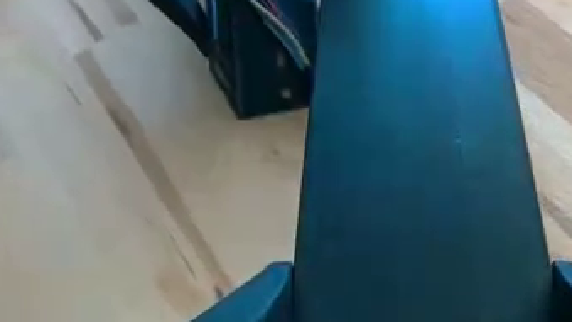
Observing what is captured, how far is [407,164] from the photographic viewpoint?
0.11 meters

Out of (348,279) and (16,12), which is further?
(16,12)

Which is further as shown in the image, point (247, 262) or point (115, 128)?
point (115, 128)

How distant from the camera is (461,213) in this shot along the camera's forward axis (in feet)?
0.32

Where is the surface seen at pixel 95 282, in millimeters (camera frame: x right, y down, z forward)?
(-82, 54, 251)

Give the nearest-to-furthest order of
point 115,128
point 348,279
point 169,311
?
point 348,279 → point 169,311 → point 115,128

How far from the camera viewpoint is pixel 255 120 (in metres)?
0.28

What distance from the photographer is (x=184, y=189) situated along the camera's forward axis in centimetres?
26.9

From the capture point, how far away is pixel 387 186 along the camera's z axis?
0.341 ft

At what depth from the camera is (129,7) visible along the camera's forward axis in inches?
13.69

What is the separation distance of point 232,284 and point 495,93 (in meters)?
0.16

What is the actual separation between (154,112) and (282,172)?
0.266 feet

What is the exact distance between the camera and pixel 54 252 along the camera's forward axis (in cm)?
26.4

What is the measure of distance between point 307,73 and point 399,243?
7.46 inches

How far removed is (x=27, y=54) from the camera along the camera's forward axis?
13.40 inches

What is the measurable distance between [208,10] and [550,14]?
0.18 m

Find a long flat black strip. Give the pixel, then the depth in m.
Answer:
(412, 110), 0.115 m

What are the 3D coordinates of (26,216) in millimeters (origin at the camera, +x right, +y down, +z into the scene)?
(-121, 27, 278)
